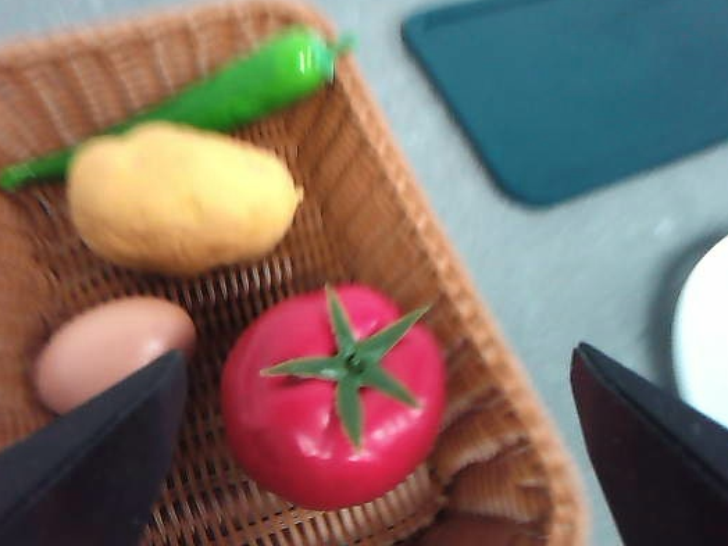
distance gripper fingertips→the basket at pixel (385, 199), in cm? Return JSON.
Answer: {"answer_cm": 15.8}
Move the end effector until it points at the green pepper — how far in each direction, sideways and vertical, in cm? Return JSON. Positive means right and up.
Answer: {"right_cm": -7.5, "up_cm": 1.8}
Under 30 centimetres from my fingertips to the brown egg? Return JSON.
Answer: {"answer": true}
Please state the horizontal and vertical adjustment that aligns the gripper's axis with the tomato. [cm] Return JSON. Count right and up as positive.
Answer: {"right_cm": -1.7, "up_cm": -5.8}
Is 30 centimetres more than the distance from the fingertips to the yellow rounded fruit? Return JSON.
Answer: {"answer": true}
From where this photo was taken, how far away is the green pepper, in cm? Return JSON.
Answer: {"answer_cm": 30.1}
